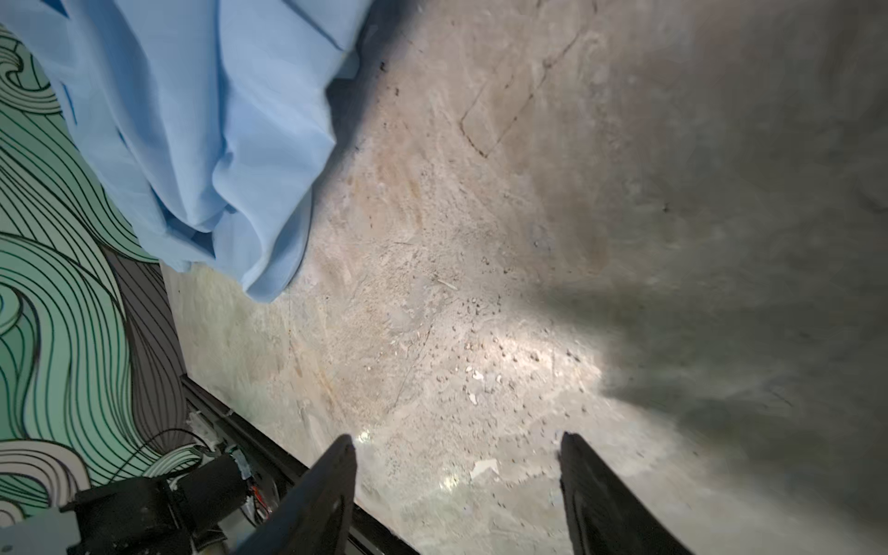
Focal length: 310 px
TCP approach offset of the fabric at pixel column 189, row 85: 3.7 in
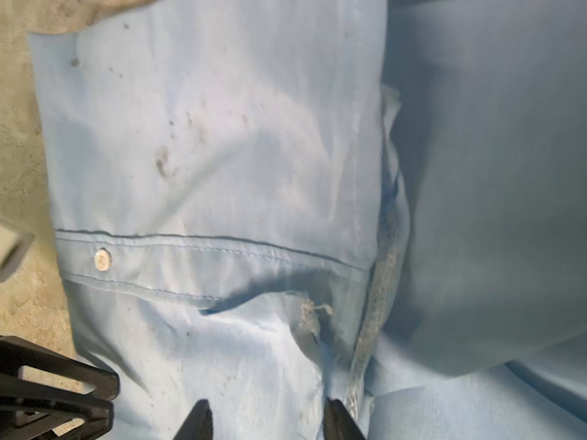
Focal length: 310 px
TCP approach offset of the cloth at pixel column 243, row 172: 2.6 in
